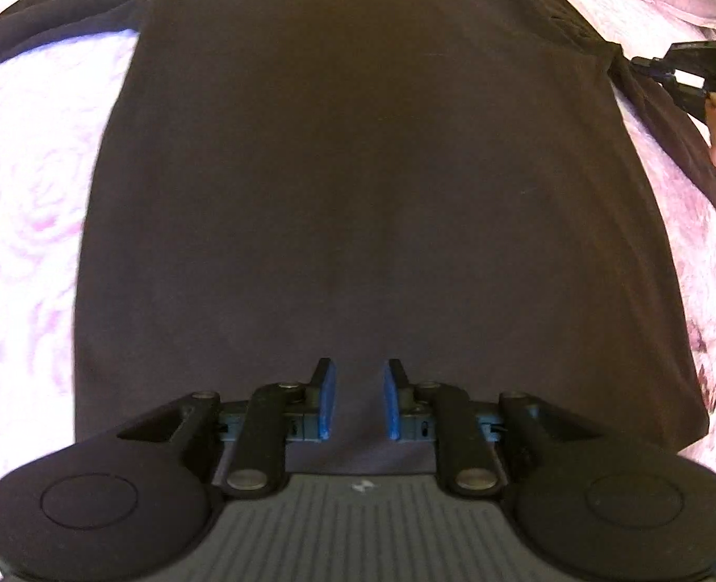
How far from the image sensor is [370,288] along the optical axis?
23.3 cm

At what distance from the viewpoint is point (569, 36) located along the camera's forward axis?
34.5 centimetres

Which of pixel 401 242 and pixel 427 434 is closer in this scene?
pixel 427 434

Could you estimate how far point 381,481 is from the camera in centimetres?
6.3

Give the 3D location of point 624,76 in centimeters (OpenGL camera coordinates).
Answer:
(33.1, 26.6, -34.5)

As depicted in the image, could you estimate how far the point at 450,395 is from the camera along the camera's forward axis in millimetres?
100

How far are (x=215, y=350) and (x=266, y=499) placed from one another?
6.37 inches

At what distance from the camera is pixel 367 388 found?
0.716 ft

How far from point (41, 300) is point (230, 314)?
13.4cm

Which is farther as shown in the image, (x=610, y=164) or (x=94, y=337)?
(x=610, y=164)

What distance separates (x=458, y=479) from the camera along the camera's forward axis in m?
0.062

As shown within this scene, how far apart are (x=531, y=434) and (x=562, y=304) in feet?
0.695

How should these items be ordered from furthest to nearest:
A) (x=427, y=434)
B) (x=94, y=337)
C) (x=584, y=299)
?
1. (x=584, y=299)
2. (x=94, y=337)
3. (x=427, y=434)

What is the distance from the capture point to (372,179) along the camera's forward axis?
0.814 feet

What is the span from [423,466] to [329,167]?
0.193 meters

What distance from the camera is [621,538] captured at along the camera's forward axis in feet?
0.131

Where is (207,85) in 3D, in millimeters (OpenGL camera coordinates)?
(-111, 150, -241)

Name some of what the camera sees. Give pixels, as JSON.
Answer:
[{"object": "pink rose-patterned blanket", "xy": [20, 233]}]
